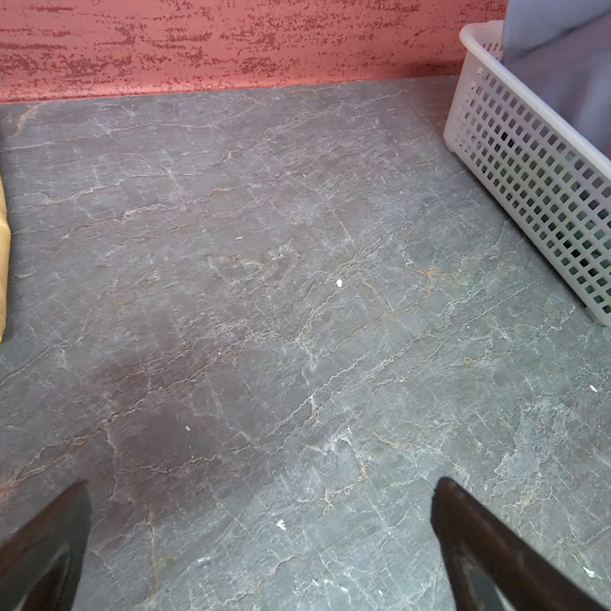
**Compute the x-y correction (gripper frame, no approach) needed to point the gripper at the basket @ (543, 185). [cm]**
You'd move 27.5 centimetres right and 3.5 centimetres up.

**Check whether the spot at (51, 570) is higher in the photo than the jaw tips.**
No.

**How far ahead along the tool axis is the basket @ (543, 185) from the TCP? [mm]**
278 millimetres from the fingertips.

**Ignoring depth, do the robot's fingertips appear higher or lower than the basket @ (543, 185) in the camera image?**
The robot's fingertips are lower in the camera image.

